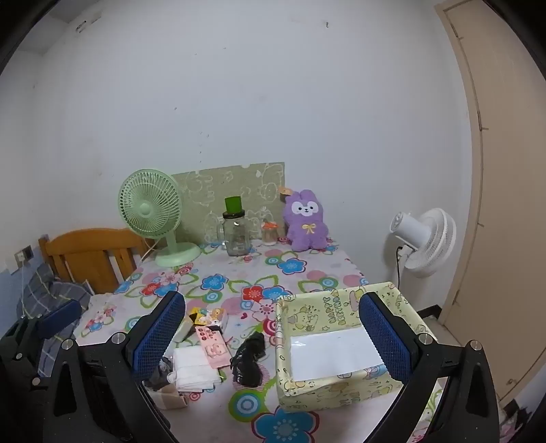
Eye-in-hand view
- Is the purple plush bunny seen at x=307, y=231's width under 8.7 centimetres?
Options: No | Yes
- No
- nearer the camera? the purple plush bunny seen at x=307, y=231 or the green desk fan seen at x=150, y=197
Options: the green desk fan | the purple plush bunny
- the green desk fan
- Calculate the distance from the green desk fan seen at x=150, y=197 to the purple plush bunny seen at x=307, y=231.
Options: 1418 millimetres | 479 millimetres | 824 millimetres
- 479 millimetres
